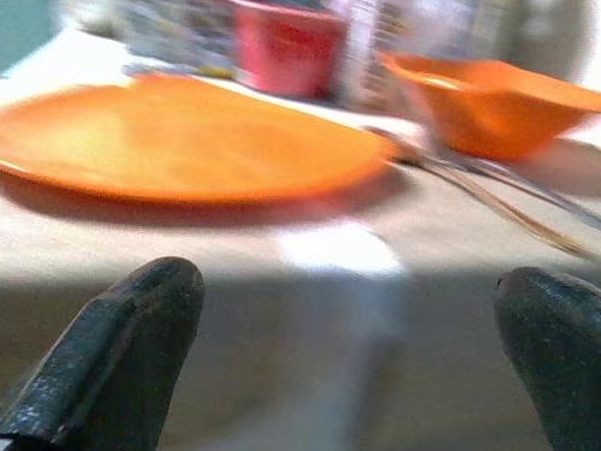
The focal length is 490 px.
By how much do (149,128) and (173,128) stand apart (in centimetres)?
1.5

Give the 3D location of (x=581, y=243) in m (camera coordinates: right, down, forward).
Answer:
(0.146, 0.010, 0.249)

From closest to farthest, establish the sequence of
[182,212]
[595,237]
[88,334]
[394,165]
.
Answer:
[88,334], [182,212], [595,237], [394,165]

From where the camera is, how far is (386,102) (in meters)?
0.495

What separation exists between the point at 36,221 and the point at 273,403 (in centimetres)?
12.8

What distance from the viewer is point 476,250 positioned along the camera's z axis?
228 millimetres

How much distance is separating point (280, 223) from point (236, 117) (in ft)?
0.493

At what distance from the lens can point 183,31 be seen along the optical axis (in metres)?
0.533

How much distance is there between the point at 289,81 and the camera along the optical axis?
0.491 metres

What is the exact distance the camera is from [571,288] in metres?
0.081

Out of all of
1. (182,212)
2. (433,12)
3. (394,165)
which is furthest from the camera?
(433,12)

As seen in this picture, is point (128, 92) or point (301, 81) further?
point (301, 81)

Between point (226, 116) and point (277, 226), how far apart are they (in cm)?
15.6

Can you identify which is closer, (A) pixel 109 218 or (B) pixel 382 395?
(A) pixel 109 218

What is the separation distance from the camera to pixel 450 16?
1.577ft

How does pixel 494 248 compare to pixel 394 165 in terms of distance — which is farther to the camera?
pixel 394 165

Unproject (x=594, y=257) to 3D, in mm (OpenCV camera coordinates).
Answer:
(146, 16, 237)

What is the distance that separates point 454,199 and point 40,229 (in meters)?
0.213

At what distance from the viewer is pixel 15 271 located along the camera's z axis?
166mm

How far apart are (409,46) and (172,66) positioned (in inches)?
9.51

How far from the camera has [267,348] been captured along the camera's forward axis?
0.198 metres

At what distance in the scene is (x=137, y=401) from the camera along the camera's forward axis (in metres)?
0.072

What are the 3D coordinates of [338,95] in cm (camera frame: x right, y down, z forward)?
(3.9, -13.3, 50.6)
